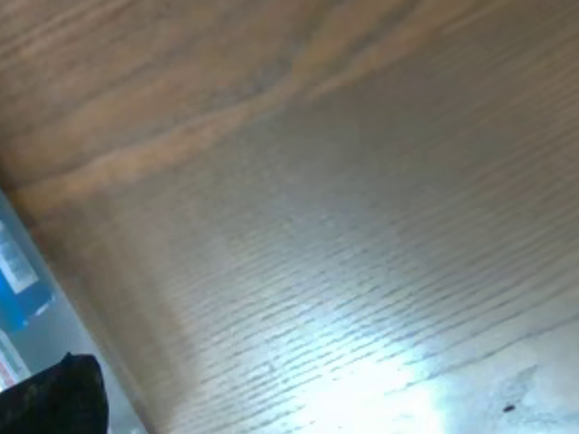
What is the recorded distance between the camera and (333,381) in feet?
1.13

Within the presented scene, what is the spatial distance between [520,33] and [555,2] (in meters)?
0.02

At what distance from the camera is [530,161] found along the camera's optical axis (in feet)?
0.98

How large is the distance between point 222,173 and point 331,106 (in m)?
0.07

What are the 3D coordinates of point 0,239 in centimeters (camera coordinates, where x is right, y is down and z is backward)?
(-13.4, 1.0, -32.5)

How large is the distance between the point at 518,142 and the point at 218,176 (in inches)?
6.02

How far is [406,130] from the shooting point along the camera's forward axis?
0.30 metres

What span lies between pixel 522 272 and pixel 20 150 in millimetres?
264

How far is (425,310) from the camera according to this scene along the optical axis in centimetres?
32.7

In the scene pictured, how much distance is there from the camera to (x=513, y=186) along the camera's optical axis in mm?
303

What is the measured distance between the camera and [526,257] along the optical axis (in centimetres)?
31.1

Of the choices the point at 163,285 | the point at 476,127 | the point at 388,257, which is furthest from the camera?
the point at 163,285

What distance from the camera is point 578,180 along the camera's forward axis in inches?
11.69

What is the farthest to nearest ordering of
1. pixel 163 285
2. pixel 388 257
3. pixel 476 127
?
pixel 163 285 > pixel 388 257 > pixel 476 127

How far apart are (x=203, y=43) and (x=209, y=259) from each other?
11.0 cm

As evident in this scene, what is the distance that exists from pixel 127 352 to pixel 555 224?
0.781 ft

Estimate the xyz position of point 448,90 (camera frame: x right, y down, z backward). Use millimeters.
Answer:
(78, -63, -296)

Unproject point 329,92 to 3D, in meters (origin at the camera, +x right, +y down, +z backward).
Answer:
(0.021, -0.062, -0.306)

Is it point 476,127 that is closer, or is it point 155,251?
point 476,127

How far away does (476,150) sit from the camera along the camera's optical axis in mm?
302

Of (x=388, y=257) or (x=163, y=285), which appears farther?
(x=163, y=285)

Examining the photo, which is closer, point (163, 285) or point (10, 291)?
point (10, 291)

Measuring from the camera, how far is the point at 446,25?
289 millimetres
